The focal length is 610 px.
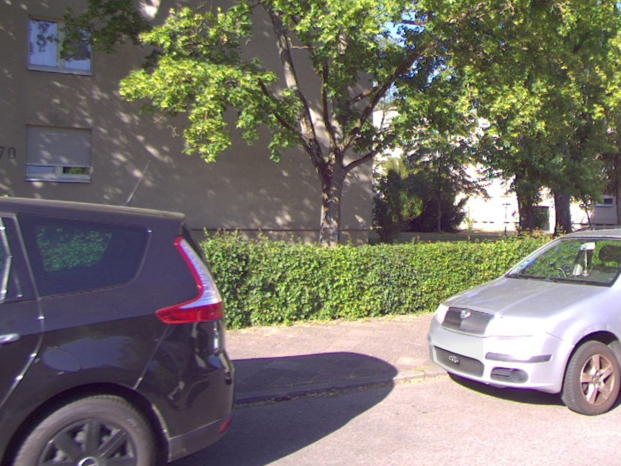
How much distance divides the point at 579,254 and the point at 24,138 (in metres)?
14.8

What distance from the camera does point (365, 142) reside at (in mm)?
16322

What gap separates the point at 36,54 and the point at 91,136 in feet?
8.10

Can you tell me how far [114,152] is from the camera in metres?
17.3

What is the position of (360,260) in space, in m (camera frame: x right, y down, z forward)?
(0.75, 0.39, 9.11)

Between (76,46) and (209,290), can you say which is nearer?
(209,290)

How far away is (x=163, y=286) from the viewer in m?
3.37

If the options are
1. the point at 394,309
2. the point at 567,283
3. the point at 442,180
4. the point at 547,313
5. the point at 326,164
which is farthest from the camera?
the point at 442,180

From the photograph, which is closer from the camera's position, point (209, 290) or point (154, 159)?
point (209, 290)

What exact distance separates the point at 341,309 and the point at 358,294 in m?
0.35

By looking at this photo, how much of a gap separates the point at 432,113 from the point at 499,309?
36.0 ft

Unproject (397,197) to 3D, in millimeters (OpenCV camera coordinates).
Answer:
(3098, -1216, 21400)

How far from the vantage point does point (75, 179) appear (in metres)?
17.0

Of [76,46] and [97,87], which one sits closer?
[76,46]

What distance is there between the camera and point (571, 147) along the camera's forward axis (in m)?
29.0

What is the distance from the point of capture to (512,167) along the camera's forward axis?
24047 mm

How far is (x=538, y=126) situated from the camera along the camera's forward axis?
10.2 m

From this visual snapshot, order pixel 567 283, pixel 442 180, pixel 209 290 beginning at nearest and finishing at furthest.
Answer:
pixel 209 290 → pixel 567 283 → pixel 442 180

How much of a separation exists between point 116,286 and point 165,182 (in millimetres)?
14923

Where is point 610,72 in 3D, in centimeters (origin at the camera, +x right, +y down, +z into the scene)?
(757, -388, 1461)

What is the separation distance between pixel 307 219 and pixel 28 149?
26.1 feet

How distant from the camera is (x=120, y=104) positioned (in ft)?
56.9

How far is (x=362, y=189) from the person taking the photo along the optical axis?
2037 cm
